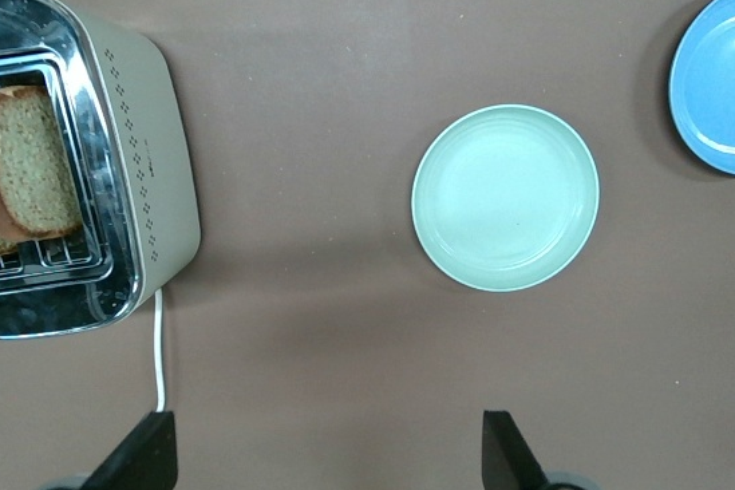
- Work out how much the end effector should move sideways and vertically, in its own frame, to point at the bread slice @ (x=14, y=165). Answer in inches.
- left by 8.8 in, up by 3.4 in
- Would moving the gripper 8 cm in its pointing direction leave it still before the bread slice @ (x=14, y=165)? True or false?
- true
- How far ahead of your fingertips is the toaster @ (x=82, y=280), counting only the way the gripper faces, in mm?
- approximately 222 mm
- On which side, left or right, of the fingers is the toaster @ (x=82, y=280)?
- left
